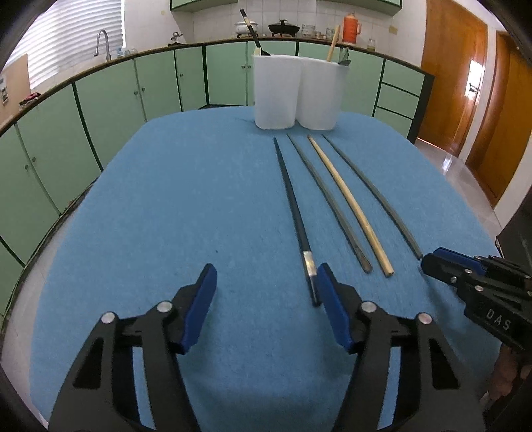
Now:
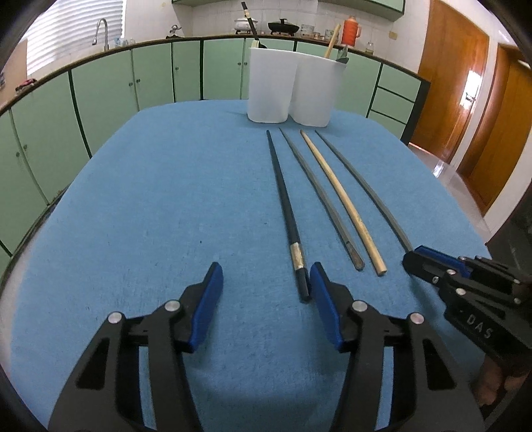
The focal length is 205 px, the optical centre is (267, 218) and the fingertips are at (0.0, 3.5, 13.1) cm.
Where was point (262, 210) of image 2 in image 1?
[273, 217]
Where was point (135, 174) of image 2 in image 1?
[148, 185]
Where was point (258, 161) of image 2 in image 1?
[267, 169]
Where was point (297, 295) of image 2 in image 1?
[309, 299]
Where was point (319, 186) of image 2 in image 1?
[327, 191]
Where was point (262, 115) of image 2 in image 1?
[269, 121]
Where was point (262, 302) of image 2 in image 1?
[277, 306]
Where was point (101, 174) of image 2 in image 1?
[113, 185]
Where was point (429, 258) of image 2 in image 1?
[446, 259]
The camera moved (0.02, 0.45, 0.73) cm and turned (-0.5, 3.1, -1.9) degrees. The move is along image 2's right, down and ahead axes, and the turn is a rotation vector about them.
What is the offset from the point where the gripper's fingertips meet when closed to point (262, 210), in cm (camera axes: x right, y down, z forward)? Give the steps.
In image 1: (273, 217)
Lens distortion: small
Without the rotation = (273, 217) rotated by (0.5, -3.1, 1.9) degrees = (262, 215)
Shift in y = 215 - 210 = 5 px, too small to triangulate
Depth by eye ≈ 16.9 cm
Right of the camera = (x - centre x) · depth / focal length = (262 - 267) · 16.9 / 205 = -0.4 cm
Down from the camera = (y - centre y) · depth / focal length = (210 - 218) · 16.9 / 205 = -0.7 cm
From the fingertips = (right, down, depth) - fingertips = (-0.4, -0.7, 16.9) - (0.0, 3.5, 13.1) = (-0.4, -4.2, 3.8) cm
Is that point where the fingertips would close? no
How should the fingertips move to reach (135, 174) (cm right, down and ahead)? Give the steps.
In image 1: (148, 185)
Lens distortion: too large to triangulate
Depth by eye ≈ 19.1 cm
Right of the camera ≈ -14.8 cm
Down from the camera ≈ -4.9 cm
From the fingertips = (right, down, depth) - fingertips = (-14.8, -4.9, 19.1) - (0.0, 3.5, 13.1) = (-14.8, -8.4, 6.0) cm
Is that point where the fingertips would close? no
